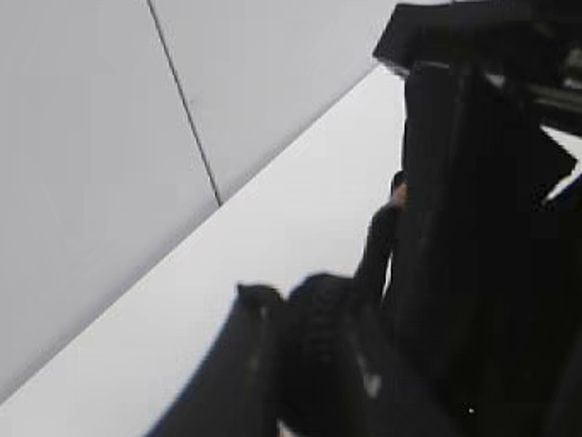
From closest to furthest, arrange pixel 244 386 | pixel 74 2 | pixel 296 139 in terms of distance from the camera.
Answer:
pixel 244 386 < pixel 74 2 < pixel 296 139

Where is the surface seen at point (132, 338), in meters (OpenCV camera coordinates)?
(-0.117, 0.087, 0.628)

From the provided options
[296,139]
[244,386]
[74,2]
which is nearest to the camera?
[244,386]

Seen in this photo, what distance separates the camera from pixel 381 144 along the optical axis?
29.51 inches

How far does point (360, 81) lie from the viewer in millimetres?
886

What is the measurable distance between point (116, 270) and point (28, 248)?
0.291 ft

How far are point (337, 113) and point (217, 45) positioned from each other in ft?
0.513

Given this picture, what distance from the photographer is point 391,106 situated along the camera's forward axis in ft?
2.611

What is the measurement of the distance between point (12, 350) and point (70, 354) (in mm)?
41

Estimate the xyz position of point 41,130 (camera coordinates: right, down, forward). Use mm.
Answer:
(-178, -63, 596)

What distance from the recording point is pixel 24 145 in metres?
0.589

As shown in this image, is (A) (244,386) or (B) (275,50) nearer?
(A) (244,386)

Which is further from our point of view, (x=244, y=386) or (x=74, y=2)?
(x=74, y=2)

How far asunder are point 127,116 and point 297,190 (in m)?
0.164

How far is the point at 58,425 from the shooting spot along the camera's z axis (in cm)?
57.5

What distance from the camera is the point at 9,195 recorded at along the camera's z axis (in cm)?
58.8

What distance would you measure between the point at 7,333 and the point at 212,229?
18.6 centimetres

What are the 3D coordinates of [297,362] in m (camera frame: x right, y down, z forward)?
(0.001, 0.017, 0.104)

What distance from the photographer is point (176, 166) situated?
705 millimetres

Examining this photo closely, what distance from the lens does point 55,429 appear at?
0.574m

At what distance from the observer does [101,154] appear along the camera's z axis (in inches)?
25.30

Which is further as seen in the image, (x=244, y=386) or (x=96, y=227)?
(x=96, y=227)

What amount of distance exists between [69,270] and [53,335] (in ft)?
0.162
